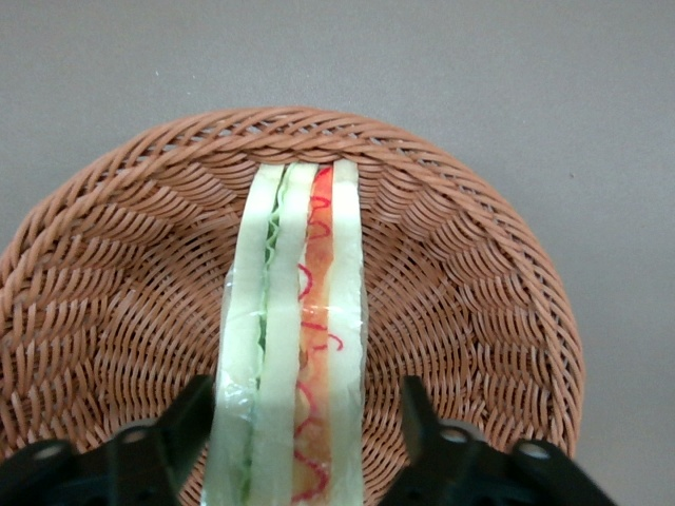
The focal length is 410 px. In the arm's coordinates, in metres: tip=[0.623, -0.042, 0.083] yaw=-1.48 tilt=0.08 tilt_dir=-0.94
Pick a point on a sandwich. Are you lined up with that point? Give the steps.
Sandwich: at (296, 337)
Where the gripper would land: (310, 389)
Error right in the picture ~ -0.005 m
Error up in the picture ~ 0.027 m
Picture right, in the arm's axes = (cos(yaw), sin(yaw)) = (cos(-1.48), sin(-1.48)) = (0.091, -0.996)
Picture up, in the arm's axes = (-sin(yaw), cos(yaw)) = (0.996, 0.091)
Move = error right * picture right + error up * picture up = -0.005 * (0.091, -0.996) + 0.027 * (0.996, 0.091) = (0.026, 0.007) m
Target = tip + move = (0.623, -0.042) + (0.026, 0.007) = (0.649, -0.035) m
Length of the move = sqrt(0.026**2 + 0.007**2) = 0.027 m
Lined up (within 0.02 m)? 0.027 >= 0.02, so no
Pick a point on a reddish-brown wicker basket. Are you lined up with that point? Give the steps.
Reddish-brown wicker basket: at (107, 296)
Where the gripper would land: (310, 389)
Error right in the picture ~ -0.109 m
Error up in the picture ~ 0.026 m
Picture right, in the arm's axes = (cos(yaw), sin(yaw)) = (cos(-1.48), sin(-1.48)) = (0.091, -0.996)
Picture up, in the arm's axes = (-sin(yaw), cos(yaw)) = (0.996, 0.091)
Move = error right * picture right + error up * picture up = -0.109 * (0.091, -0.996) + 0.026 * (0.996, 0.091) = (0.016, 0.111) m
Target = tip + move = (0.623, -0.042) + (0.016, 0.111) = (0.639, 0.069) m
Length of the move = sqrt(0.016**2 + 0.111**2) = 0.112 m
Lined up (within 0.02 m)? 0.112 >= 0.02, so no
